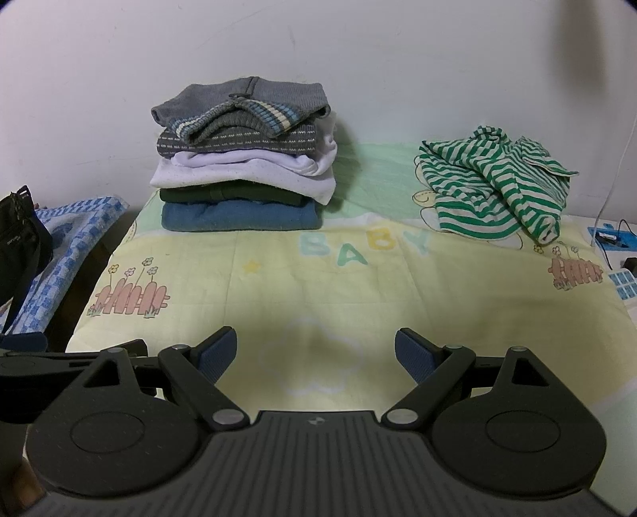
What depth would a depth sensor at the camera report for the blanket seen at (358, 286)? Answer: I'd say 32.4 centimetres.
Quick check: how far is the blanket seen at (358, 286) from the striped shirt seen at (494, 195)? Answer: Close to 29.4 centimetres.
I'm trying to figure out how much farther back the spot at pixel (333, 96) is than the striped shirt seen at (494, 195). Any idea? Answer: 6.3 centimetres.
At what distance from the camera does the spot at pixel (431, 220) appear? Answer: 39.7 centimetres or so.
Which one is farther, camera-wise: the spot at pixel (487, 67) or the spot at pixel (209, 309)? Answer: The spot at pixel (487, 67) is the more distant one.
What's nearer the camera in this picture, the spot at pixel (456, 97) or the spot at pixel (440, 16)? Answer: Pretty sure it's the spot at pixel (440, 16).
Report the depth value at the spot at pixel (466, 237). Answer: About 36.8 centimetres from the camera.
